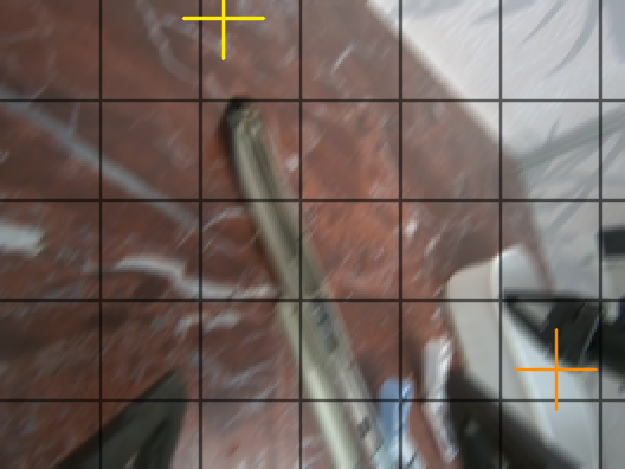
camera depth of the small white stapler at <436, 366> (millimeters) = 226
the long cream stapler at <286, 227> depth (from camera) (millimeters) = 185
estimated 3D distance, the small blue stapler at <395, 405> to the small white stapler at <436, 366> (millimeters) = 72
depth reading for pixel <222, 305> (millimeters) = 169
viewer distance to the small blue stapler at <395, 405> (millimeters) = 176
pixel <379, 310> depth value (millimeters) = 252
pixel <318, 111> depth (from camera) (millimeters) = 279
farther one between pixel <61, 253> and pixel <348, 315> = pixel <348, 315>
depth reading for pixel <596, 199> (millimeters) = 657
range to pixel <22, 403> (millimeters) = 112
